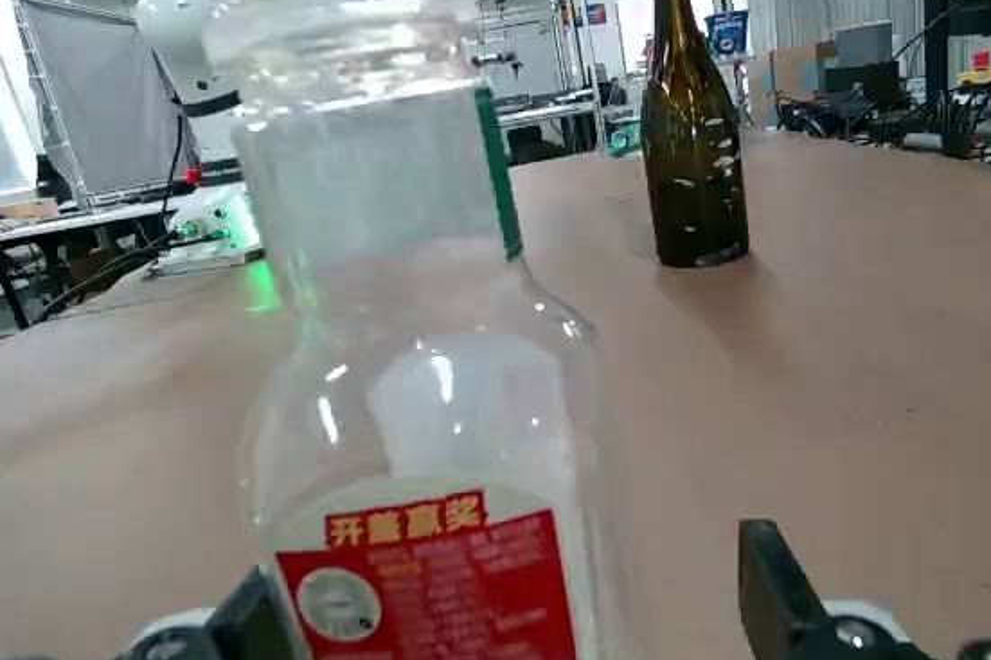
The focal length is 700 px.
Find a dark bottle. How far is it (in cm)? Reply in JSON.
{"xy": [689, 124], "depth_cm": 58.9}
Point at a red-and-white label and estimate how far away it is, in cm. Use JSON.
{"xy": [428, 601], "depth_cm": 10.1}
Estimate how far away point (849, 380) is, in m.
0.367
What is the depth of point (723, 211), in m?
0.605
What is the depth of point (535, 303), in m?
0.118
